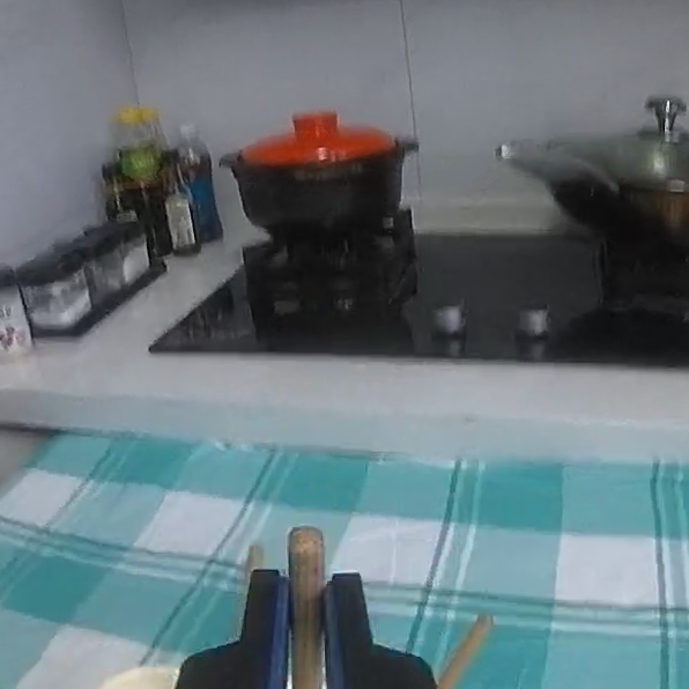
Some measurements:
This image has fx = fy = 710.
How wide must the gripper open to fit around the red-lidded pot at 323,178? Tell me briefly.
In reality, the red-lidded pot at 323,178 is 19.8 cm wide.
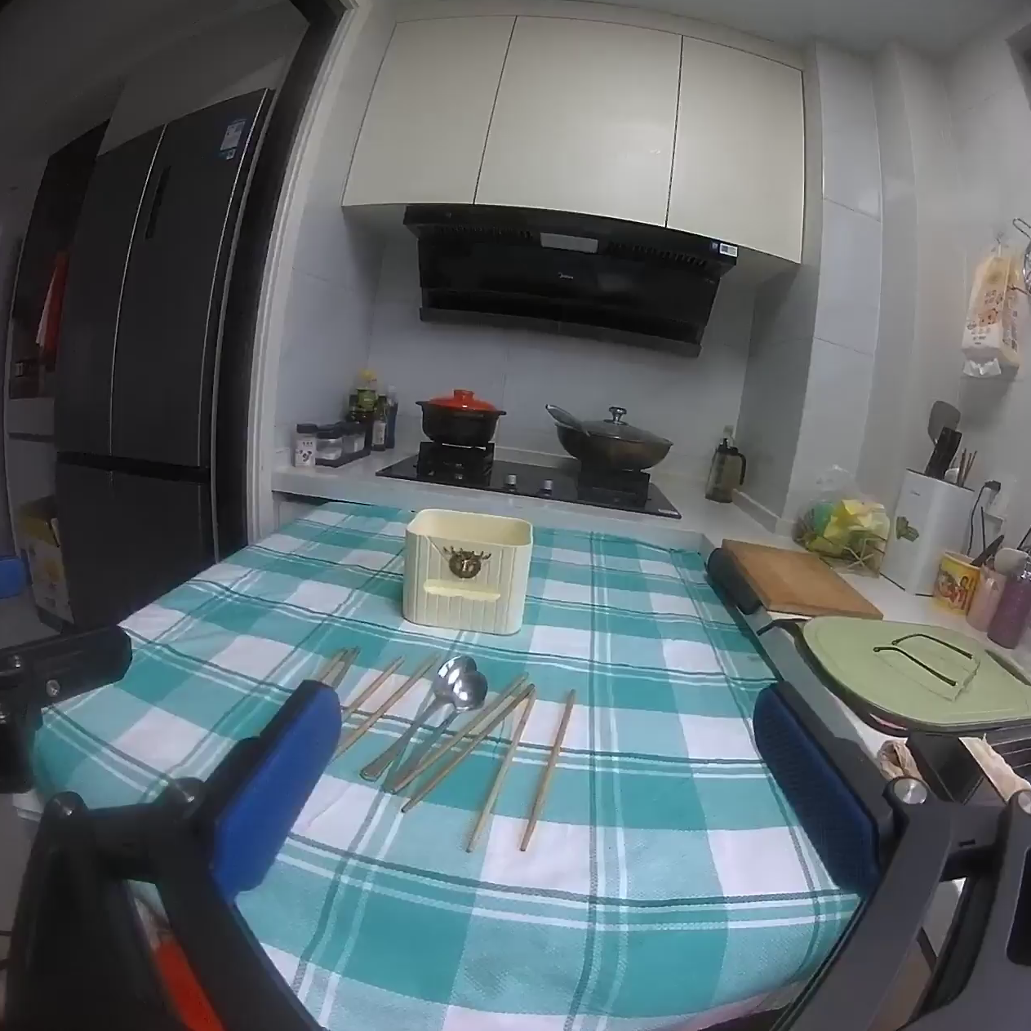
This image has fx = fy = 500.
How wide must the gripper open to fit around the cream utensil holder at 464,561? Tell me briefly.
In reality, the cream utensil holder at 464,561 is 15.3 cm wide.
